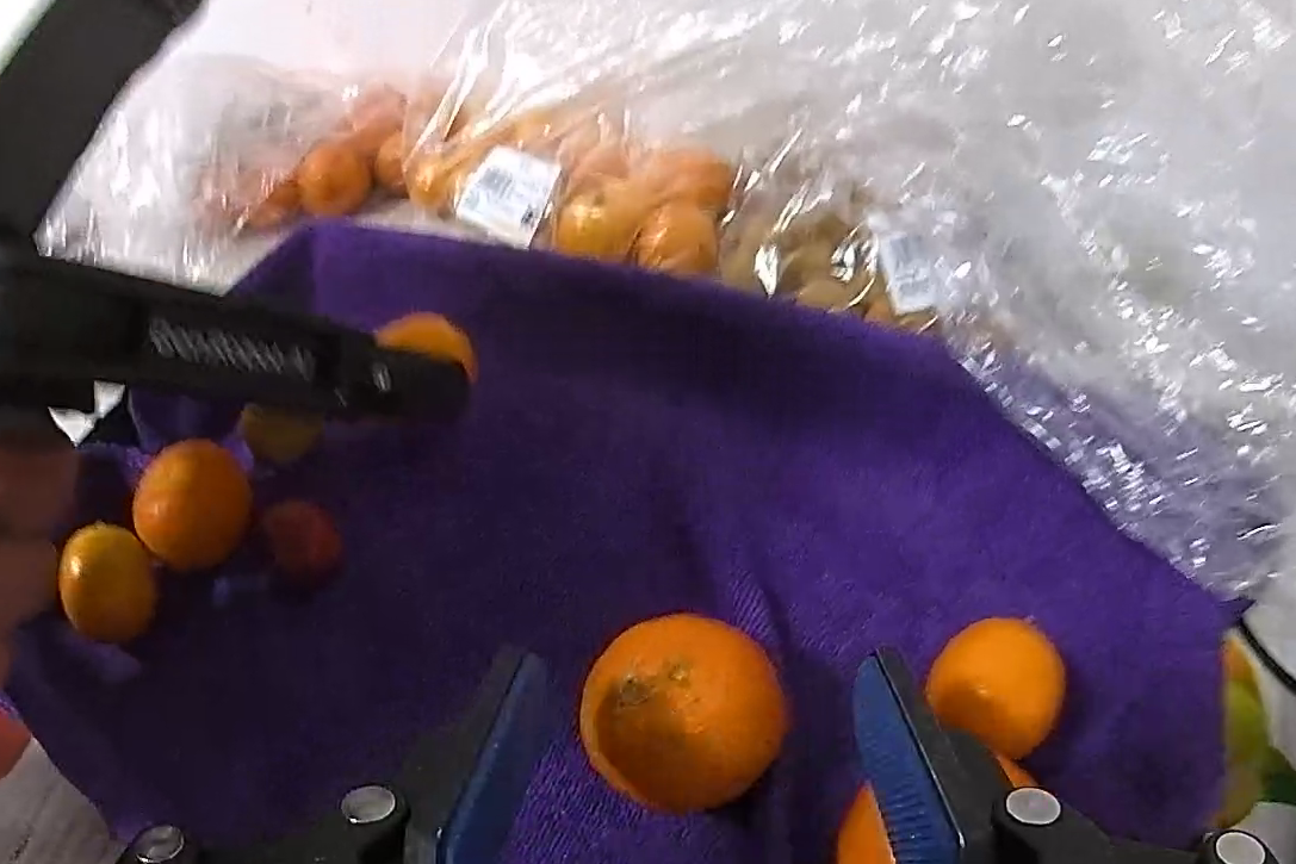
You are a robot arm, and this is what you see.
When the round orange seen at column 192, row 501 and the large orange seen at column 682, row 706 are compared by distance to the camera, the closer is the large orange.
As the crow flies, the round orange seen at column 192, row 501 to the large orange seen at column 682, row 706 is 6 inches.
